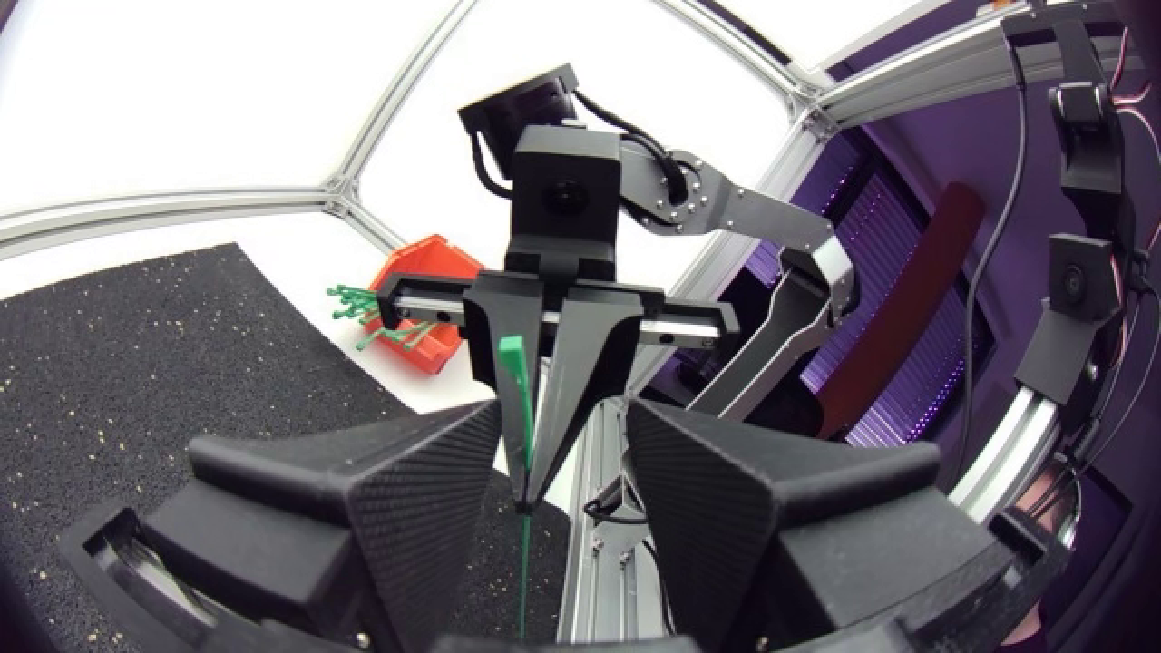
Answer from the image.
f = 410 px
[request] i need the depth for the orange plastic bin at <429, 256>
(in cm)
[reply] Around 67.7 centimeters.
